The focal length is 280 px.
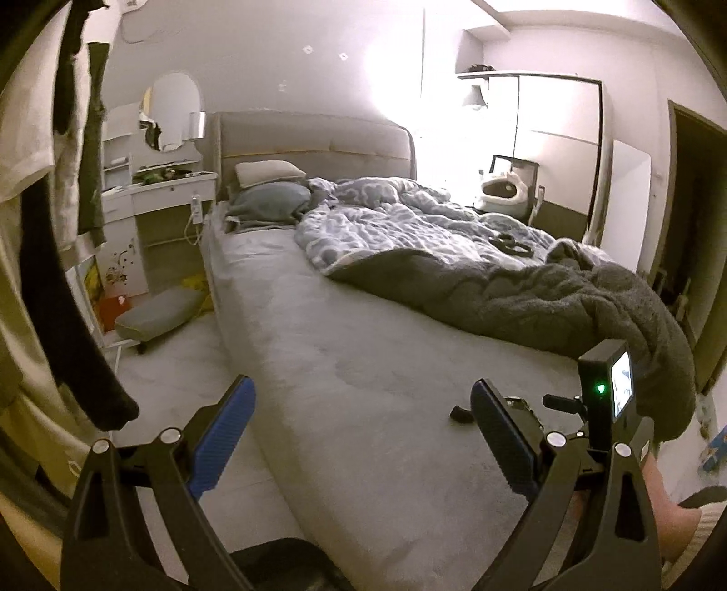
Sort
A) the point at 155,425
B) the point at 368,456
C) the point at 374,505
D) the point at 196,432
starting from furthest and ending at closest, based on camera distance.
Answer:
the point at 155,425 > the point at 368,456 > the point at 374,505 > the point at 196,432

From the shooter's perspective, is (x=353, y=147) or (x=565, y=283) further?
(x=353, y=147)

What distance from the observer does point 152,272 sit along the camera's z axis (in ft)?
4.317

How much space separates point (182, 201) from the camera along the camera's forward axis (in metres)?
1.170

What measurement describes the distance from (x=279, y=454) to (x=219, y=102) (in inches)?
73.26

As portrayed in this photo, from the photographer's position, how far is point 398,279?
56.2 centimetres

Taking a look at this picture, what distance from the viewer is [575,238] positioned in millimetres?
1609

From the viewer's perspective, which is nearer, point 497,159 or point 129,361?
point 129,361

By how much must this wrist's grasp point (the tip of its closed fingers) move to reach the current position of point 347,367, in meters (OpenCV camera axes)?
(-0.021, 0.059, 0.264)

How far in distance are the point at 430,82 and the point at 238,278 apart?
2.502 m

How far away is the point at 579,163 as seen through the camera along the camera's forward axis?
141.3 centimetres

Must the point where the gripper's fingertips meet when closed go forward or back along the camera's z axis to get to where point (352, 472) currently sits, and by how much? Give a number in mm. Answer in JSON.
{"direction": "forward", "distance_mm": 128}

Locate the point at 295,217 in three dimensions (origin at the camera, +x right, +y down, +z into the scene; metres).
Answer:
(-0.277, -0.350, 1.105)

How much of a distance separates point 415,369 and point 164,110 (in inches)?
73.78

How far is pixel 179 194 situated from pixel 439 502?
157.4 cm

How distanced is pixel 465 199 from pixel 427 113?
876mm

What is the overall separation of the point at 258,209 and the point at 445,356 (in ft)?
3.239

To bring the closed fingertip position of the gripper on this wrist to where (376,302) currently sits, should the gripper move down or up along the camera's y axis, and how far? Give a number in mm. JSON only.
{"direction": "up", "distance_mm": 34}

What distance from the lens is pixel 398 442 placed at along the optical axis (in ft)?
0.925

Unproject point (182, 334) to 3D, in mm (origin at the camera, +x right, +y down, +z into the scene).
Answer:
(-818, 149, 1079)

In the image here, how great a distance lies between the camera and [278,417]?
357 mm

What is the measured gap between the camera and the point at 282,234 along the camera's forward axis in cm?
96.5

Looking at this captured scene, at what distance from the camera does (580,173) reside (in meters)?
1.438

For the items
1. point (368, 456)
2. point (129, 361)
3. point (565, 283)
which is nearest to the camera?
point (368, 456)

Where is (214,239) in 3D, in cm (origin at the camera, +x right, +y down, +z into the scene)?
(-64.5, -27.4, 107.8)

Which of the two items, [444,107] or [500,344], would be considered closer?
[500,344]

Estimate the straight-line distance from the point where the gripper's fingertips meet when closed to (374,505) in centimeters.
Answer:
19.1
